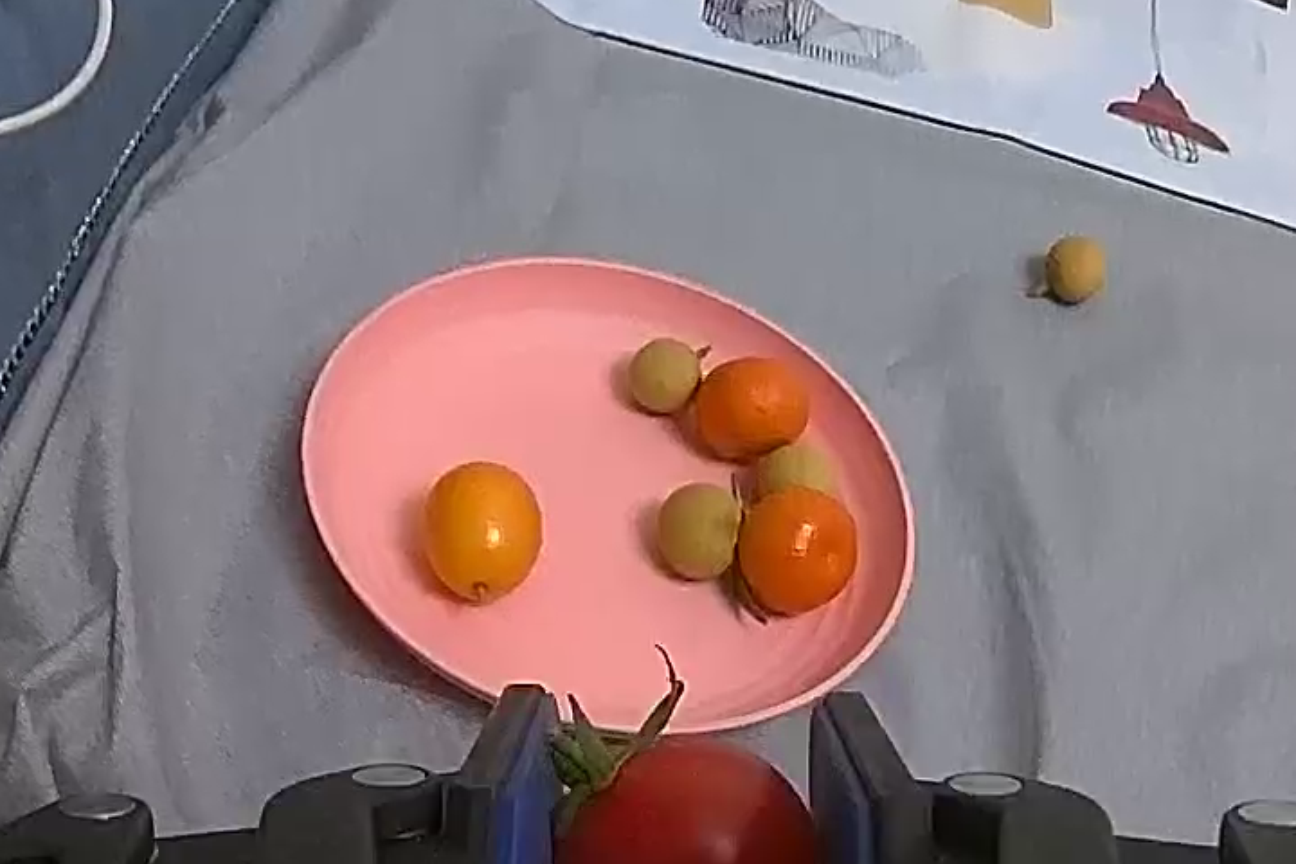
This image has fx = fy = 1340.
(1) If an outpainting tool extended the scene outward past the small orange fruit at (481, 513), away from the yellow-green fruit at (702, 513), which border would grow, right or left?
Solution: left
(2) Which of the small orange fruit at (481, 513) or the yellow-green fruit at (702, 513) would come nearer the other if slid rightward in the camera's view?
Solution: the small orange fruit
